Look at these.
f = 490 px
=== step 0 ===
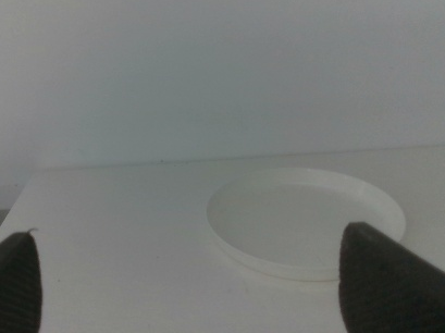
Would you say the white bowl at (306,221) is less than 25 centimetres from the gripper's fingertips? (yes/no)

no

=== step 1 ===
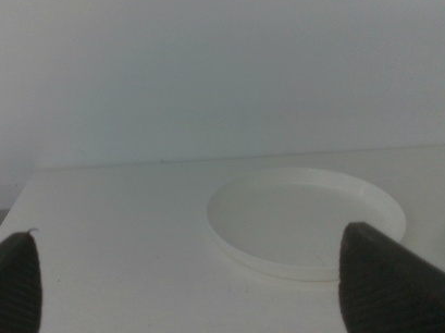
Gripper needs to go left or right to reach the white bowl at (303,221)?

right

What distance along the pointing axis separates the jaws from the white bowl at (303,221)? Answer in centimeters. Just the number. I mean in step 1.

32

